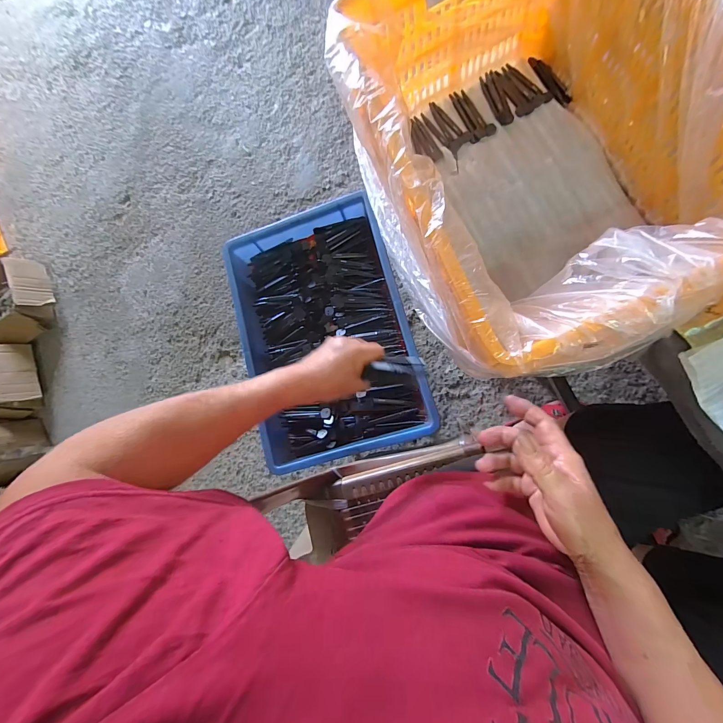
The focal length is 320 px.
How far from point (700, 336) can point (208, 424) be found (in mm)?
453

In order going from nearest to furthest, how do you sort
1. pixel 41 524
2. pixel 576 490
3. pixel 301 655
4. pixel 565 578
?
pixel 301 655
pixel 41 524
pixel 576 490
pixel 565 578

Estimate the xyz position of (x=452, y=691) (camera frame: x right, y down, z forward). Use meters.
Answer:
(0.044, 0.161, 0.156)

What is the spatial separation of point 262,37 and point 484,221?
1138 millimetres

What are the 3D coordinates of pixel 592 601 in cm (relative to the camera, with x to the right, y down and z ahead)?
(18.3, 19.0, 25.3)

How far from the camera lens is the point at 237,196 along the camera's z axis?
1.052 meters

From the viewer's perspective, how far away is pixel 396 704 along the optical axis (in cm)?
14.3

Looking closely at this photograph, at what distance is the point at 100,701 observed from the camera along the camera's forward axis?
111mm

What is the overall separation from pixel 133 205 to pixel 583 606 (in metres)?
1.490

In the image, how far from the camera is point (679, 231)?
0.316 meters

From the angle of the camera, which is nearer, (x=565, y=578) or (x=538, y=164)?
(x=565, y=578)

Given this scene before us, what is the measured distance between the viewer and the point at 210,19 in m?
1.106

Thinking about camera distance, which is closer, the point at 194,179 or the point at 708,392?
the point at 708,392

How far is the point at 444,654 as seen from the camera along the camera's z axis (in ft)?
0.561

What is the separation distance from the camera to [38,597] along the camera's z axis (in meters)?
0.144

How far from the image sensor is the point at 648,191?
0.458 metres

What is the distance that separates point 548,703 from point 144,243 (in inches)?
54.18

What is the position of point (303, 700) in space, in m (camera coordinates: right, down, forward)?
(-0.024, 0.141, 0.133)

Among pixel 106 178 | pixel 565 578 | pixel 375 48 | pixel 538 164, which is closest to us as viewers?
pixel 565 578

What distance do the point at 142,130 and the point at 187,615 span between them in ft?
4.996

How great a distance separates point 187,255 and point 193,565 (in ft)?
3.611

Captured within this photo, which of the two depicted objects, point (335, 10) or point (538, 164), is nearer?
point (335, 10)

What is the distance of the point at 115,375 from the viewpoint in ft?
3.543
